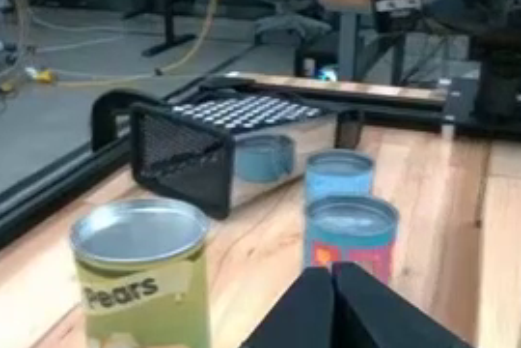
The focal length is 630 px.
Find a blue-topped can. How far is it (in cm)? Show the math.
Location: (338, 169)
Edge pixels: (305, 178), (372, 169)
Apparent span = sqrt((372 - 305)^2 + (178 - 169)^2) = 68 px
True span: about 5.3 cm
Depth = focal length * true span / apparent span = 630 * 5.3 / 68 = 49.1 cm
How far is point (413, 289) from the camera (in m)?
0.45
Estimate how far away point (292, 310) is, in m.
0.08
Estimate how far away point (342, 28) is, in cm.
212.9
